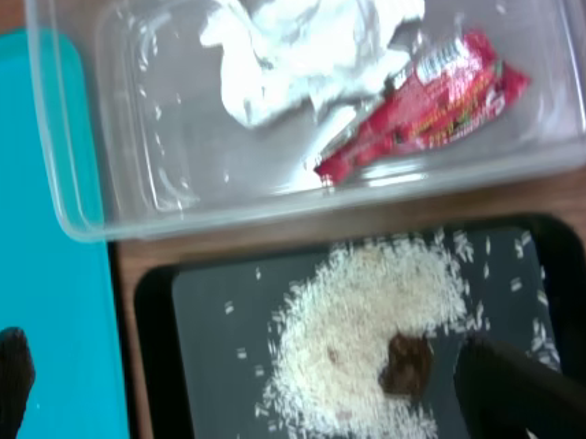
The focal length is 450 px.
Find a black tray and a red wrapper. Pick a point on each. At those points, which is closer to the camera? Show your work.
Black tray: pixel (192, 287), depth ≈ 33.3 cm
Red wrapper: pixel (456, 89), depth ≈ 27.0 cm
Comparison: 27.0 < 33.3
Answer: red wrapper
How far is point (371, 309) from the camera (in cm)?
29.5
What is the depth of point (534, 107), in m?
0.271
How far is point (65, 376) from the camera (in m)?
0.363
